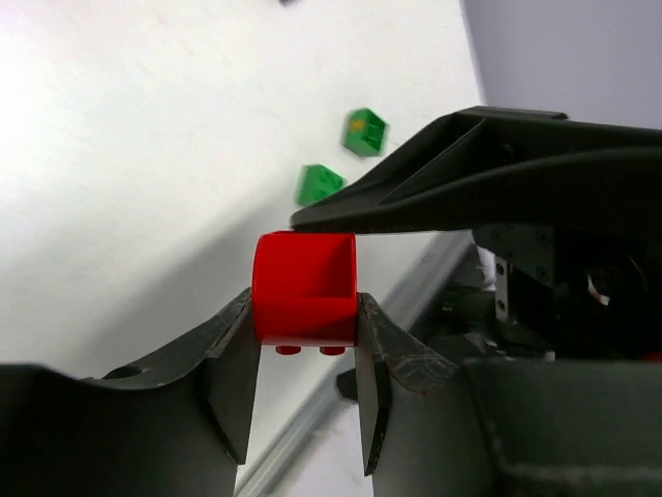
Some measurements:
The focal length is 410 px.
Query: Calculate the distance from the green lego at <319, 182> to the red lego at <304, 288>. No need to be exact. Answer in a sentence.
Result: Measured point to point, the green lego at <319, 182> and the red lego at <304, 288> are 0.20 metres apart.
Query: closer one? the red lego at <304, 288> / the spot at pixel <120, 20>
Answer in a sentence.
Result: From the camera's viewpoint, the closer of the red lego at <304, 288> and the spot at pixel <120, 20> is the red lego at <304, 288>.
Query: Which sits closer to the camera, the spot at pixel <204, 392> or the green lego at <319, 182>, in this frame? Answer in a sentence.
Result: The nearer to the camera, of the spot at pixel <204, 392> and the green lego at <319, 182>, is the spot at pixel <204, 392>.
